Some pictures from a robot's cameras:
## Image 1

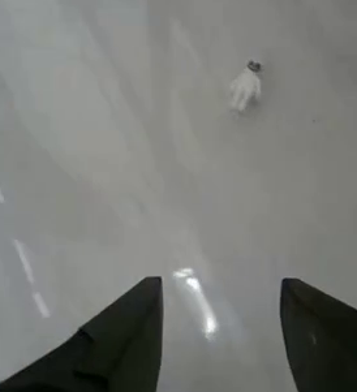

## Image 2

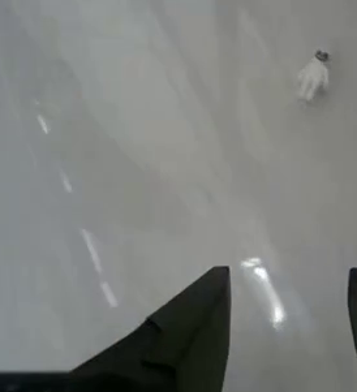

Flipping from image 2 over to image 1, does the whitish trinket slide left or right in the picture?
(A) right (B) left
B
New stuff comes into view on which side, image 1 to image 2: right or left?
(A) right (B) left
B
